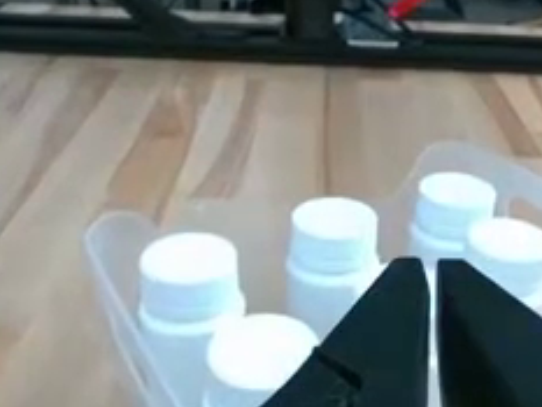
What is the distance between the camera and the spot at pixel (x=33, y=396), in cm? 34.0 centimetres
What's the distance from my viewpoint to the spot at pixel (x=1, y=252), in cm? 44.3 centimetres
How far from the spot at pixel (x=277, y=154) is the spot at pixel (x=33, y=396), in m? 0.269 metres
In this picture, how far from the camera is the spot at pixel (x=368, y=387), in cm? 6.8 centimetres
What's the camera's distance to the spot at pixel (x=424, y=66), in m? 0.739 metres
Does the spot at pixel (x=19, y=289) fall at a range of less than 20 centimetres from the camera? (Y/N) N
